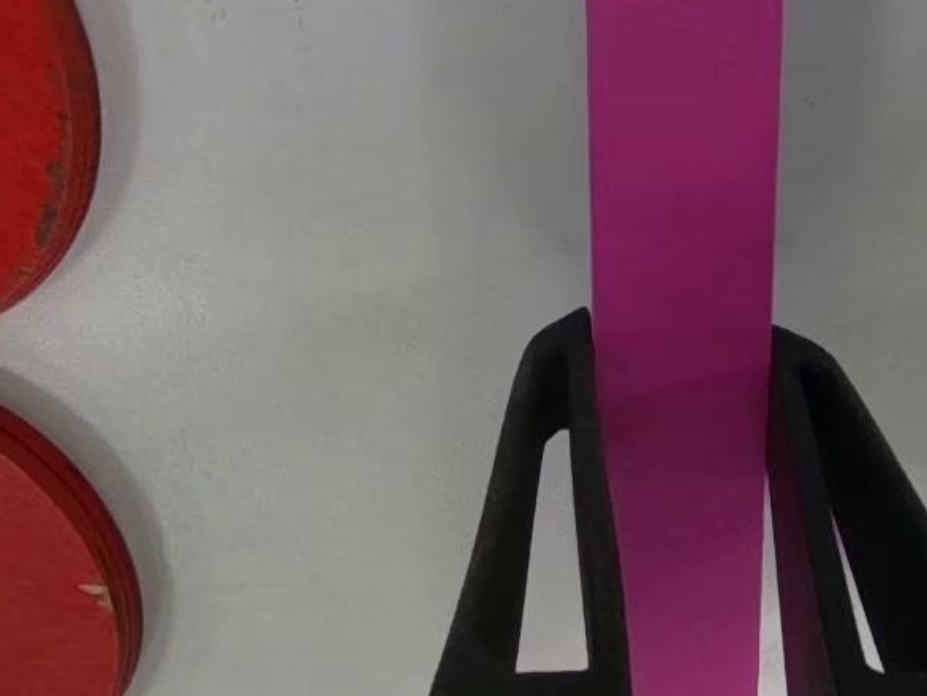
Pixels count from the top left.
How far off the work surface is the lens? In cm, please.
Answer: Around 13 cm
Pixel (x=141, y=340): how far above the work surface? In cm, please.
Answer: Around 0 cm
